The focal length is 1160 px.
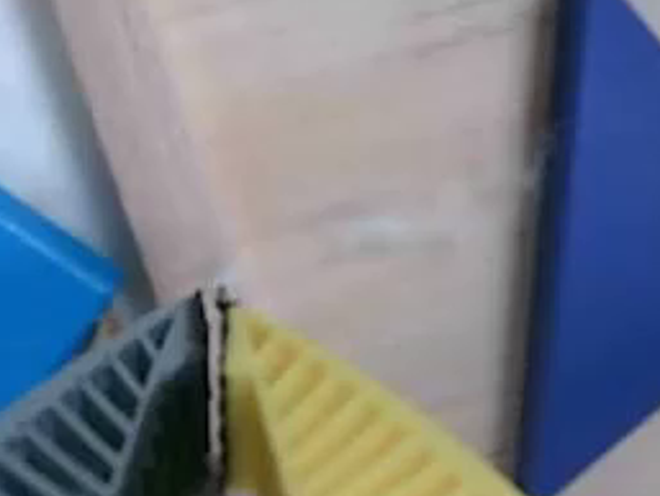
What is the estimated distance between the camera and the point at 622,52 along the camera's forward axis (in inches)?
5.23

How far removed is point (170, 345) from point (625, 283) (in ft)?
0.188

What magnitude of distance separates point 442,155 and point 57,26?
4.9cm

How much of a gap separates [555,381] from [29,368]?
0.063 metres

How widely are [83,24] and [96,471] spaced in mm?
55

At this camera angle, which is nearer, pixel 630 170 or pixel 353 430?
pixel 353 430

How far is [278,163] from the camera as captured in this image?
140 millimetres

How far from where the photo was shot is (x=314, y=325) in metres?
0.146

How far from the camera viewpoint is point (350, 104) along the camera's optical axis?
0.455 feet

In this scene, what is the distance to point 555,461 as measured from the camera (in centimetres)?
14.6

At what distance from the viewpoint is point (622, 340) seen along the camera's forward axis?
0.468 feet

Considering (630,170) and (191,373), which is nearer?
(191,373)

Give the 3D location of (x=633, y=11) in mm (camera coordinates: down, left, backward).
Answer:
(-27, -35, -132)

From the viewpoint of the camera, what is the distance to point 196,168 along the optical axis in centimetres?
13.9

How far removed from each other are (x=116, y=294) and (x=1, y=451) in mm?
40

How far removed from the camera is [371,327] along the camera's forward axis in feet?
0.480

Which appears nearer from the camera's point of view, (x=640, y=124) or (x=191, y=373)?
(x=191, y=373)

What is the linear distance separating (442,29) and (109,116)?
4.1 centimetres

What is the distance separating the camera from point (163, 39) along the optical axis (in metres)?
0.136

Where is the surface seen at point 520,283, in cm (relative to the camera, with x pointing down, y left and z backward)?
(0.4, -2.4, -14.6)

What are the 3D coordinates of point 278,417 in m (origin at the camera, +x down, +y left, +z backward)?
(0.015, 0.005, -0.107)
